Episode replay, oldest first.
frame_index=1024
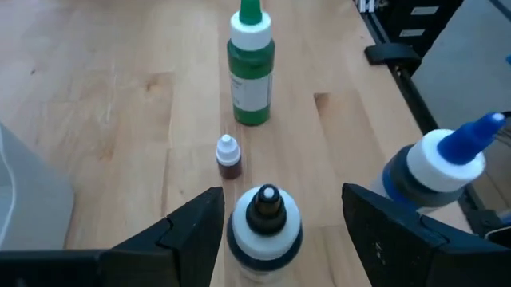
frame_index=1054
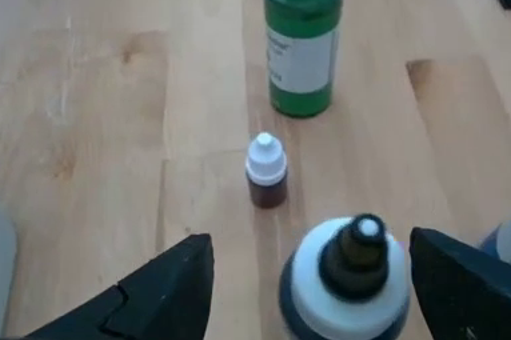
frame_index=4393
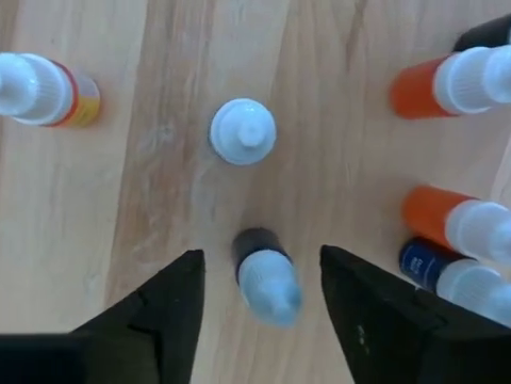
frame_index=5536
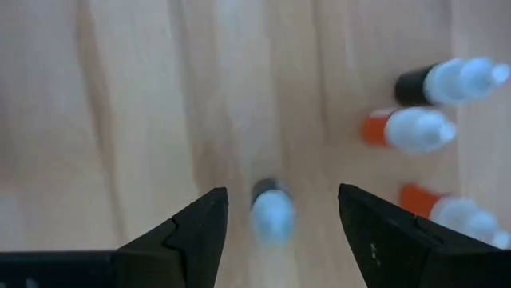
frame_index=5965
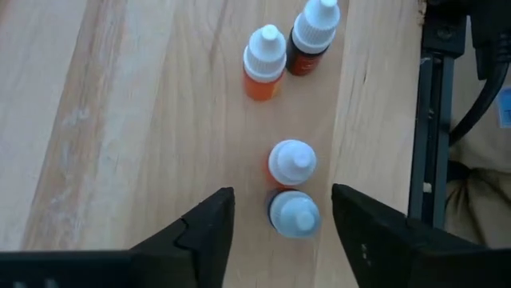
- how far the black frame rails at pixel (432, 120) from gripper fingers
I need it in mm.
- About 97 mm
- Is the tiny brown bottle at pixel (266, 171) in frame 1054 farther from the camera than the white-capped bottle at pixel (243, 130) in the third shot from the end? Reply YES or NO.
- YES
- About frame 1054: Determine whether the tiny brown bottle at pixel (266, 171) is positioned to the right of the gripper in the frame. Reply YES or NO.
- NO
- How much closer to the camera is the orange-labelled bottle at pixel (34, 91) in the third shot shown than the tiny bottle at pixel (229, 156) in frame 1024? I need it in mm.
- 104 mm
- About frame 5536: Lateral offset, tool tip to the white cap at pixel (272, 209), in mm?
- 4 mm left
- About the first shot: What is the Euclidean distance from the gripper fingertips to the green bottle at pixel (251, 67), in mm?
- About 102 mm
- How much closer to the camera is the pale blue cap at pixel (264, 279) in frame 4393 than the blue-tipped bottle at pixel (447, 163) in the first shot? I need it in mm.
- 22 mm
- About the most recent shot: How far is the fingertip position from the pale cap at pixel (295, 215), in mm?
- About 27 mm
